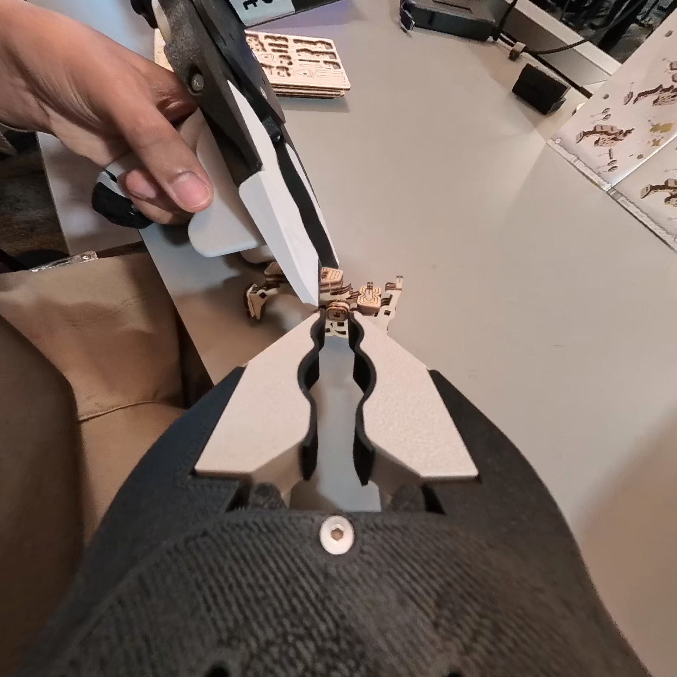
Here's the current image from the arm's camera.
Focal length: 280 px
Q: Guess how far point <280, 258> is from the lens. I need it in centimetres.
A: about 13.3 centimetres
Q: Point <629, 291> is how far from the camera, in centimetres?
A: about 24.4 centimetres
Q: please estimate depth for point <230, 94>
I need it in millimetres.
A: about 115 millimetres
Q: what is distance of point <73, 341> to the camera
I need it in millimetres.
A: about 218 millimetres
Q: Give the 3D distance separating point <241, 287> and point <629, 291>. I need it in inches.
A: about 12.6 inches
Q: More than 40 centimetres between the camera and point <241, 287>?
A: no
